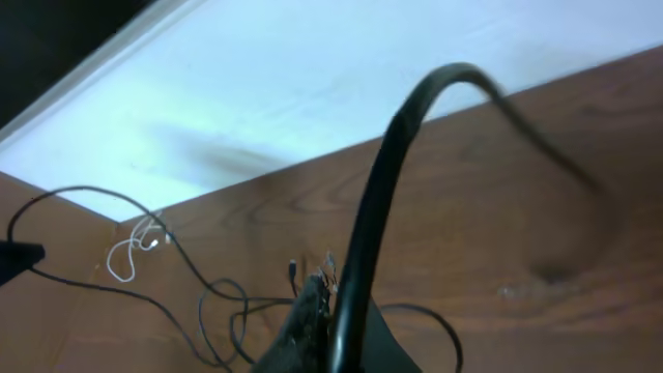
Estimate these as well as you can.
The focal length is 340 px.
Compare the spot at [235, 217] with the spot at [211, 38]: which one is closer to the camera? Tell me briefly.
Going with the spot at [211, 38].
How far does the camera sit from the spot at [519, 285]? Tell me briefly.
The camera is 392 millimetres from the spot at [519, 285].
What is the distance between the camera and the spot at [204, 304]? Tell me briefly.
About 666 millimetres.
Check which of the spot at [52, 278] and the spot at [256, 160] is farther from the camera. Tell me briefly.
Farther: the spot at [52, 278]
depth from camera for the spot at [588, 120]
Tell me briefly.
I'd estimate 444 millimetres.
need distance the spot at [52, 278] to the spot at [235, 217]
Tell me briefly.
roughly 586 millimetres
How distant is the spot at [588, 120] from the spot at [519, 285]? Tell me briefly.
Around 244 millimetres.
